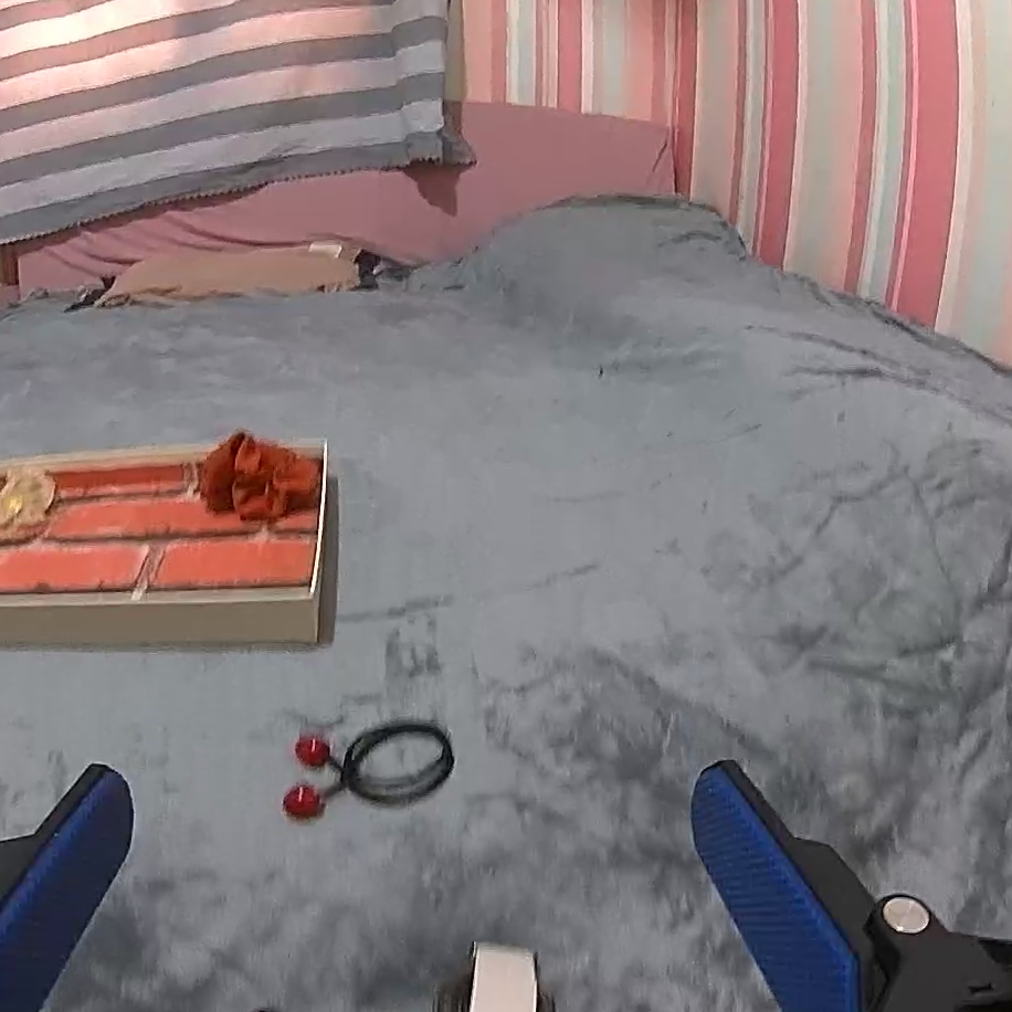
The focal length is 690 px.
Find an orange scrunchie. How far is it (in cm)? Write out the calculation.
Location: (261, 482)
Edge pixels: (203, 462), (312, 504)
Apparent span = sqrt((312 - 203)^2 + (504 - 462)^2) = 117 px
Real span ≈ 9.1 cm
Distance from the camera = focal length * real span / apparent span = 690 * 9.1 / 117 = 53.7 cm
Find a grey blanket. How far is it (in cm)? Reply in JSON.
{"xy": [666, 507], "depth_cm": 51.1}
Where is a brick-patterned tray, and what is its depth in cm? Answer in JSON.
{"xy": [126, 561], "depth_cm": 46.0}
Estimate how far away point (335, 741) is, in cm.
32.1
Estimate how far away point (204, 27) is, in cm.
138.1
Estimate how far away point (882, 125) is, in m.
0.869
